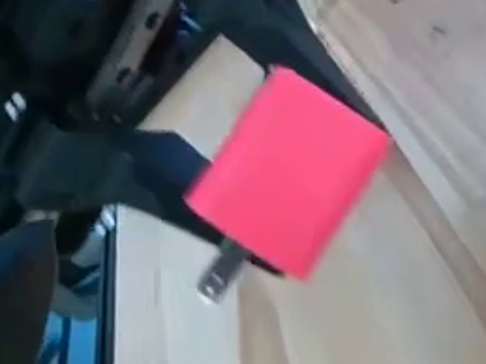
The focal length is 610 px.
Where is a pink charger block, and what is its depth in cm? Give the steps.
Pixel: (282, 184)
Edges: (241, 245), (337, 102)
Span in the image = √((337 - 241)² + (245 - 102)²) = 172 px
Real span ≈ 3.8 cm
Depth = focal length × real span / span in the image = 610 × 3.8 / 172 = 13.5 cm
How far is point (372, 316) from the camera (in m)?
0.248
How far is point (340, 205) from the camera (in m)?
0.135
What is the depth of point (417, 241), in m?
0.251
